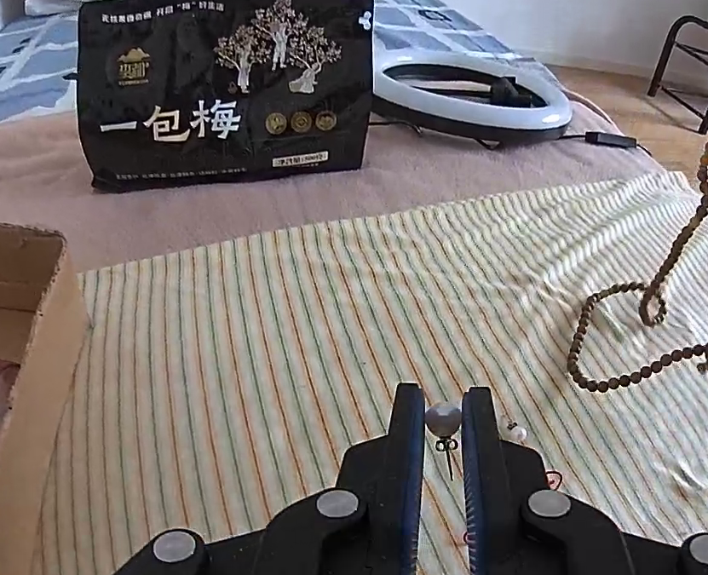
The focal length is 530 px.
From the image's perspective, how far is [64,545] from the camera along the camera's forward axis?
0.19m

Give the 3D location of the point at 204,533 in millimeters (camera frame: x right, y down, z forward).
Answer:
(-70, 108, 208)

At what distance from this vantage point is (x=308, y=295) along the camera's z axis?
1.057 ft

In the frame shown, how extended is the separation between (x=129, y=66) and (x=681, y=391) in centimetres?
44.5

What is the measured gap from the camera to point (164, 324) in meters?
0.29

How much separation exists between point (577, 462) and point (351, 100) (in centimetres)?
30.6

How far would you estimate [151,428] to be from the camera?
244 mm

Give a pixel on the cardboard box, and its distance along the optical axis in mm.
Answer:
[49,328], 220 mm

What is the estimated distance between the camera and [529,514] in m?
0.07

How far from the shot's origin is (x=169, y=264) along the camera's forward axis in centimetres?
33.0

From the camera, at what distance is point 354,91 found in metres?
0.39

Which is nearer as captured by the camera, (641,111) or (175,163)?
(175,163)

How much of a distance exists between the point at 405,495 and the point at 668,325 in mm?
320

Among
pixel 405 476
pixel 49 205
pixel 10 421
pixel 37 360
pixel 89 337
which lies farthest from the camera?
pixel 49 205

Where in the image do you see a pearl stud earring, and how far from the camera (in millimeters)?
(441,422), 134 millimeters

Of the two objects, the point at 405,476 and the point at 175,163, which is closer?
the point at 405,476

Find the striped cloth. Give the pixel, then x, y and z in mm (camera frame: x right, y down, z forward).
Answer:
(267, 345), at (-49, 32, 291)

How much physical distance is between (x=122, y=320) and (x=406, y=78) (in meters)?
0.46

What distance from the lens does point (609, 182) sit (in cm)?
46.0

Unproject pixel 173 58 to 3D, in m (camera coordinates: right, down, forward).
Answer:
(-0.141, -0.167, 0.351)
